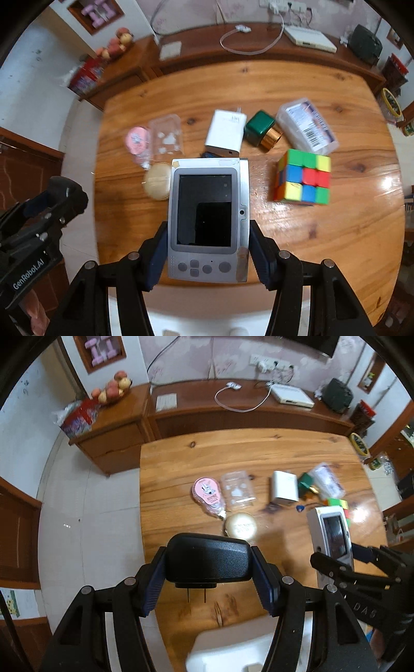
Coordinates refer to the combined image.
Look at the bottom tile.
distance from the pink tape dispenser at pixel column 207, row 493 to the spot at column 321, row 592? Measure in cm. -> ~21.6 cm
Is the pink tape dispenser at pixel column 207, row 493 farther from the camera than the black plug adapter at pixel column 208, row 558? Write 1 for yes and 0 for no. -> 1
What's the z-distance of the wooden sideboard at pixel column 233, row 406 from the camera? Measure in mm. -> Depth: 758 mm.
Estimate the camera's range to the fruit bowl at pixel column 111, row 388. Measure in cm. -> Its depth is about 54.6 cm.
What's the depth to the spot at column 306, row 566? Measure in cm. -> 23.2 cm, roughly.
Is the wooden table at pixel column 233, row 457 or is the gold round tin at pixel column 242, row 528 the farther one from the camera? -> The more distant is the wooden table.
